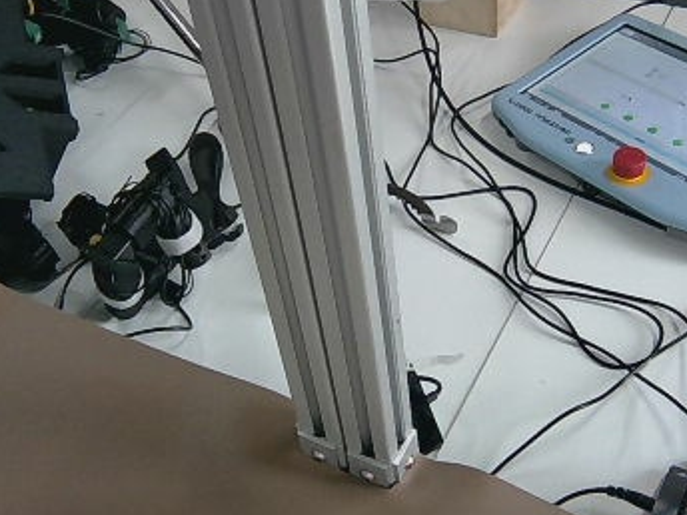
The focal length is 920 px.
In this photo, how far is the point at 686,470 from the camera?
636 mm

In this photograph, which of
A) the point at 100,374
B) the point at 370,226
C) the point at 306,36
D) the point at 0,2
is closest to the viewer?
the point at 306,36

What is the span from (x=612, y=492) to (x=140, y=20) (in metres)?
0.80

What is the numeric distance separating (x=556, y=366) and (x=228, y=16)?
0.46 metres

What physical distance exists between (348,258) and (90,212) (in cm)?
48.8

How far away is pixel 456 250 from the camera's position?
815 millimetres

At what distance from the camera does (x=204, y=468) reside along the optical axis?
0.57 m

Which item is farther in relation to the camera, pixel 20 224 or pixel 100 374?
pixel 20 224

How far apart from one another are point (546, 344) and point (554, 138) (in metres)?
0.22

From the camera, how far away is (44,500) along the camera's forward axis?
1.862 ft

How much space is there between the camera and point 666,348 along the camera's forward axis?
0.72m

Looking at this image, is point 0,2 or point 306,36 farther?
point 0,2

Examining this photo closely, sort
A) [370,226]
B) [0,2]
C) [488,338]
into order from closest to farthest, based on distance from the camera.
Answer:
[370,226] < [488,338] < [0,2]

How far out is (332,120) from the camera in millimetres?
355

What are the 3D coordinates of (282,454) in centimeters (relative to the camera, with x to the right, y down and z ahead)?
(-3.7, 12.1, 56.7)

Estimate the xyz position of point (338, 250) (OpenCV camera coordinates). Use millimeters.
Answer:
(-2, -3, 417)

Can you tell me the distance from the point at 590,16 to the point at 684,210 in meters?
0.35

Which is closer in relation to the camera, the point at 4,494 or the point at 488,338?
the point at 4,494

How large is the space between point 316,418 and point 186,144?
0.47 meters

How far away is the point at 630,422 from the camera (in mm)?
676

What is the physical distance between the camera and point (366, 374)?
18.49 inches

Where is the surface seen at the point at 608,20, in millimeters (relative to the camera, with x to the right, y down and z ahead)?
(284, -254, 984)

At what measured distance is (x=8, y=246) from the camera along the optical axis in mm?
801
